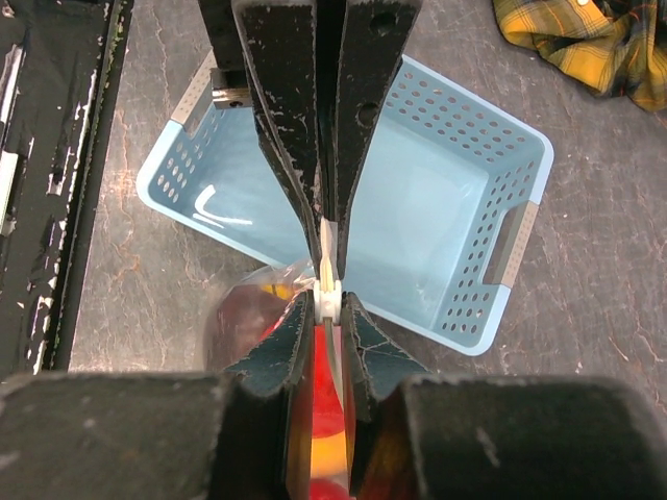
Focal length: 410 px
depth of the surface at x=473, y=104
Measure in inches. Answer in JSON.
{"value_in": 14.1}
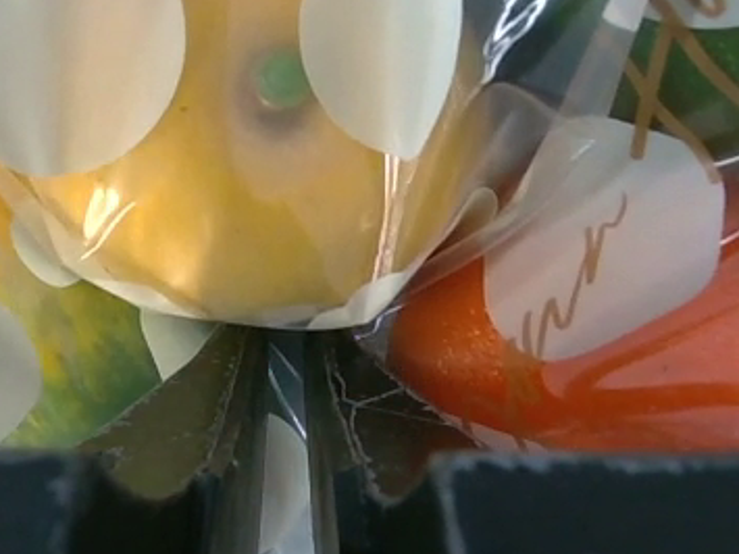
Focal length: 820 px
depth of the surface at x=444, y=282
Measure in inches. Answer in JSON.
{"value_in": 4.9}
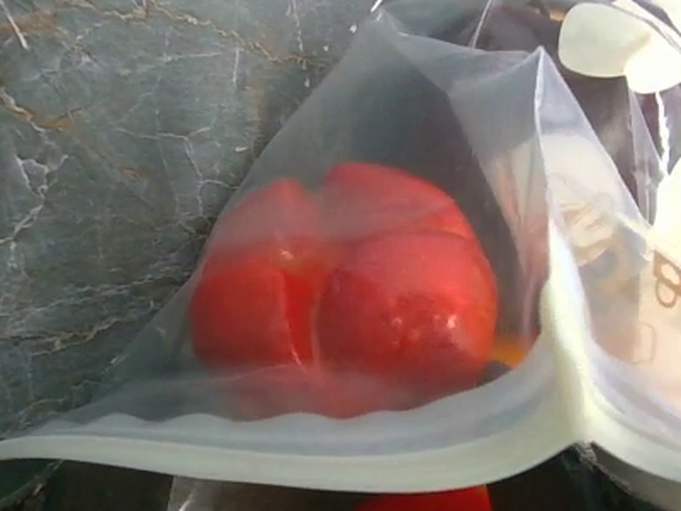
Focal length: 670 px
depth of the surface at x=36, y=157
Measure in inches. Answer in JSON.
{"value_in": 5.2}
